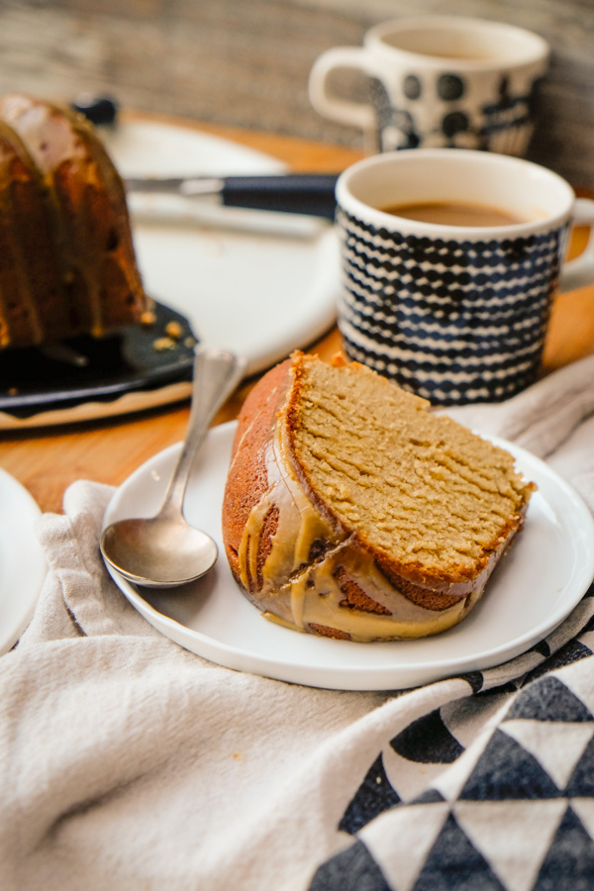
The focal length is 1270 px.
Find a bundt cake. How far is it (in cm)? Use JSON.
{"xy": [362, 504], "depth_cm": 42.8}
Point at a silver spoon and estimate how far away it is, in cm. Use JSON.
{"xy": [169, 526], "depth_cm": 45.4}
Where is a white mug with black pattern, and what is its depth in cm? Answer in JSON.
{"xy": [438, 85], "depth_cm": 62.7}
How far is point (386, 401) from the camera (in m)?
0.473
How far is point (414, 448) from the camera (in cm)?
45.8
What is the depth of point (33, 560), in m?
0.447
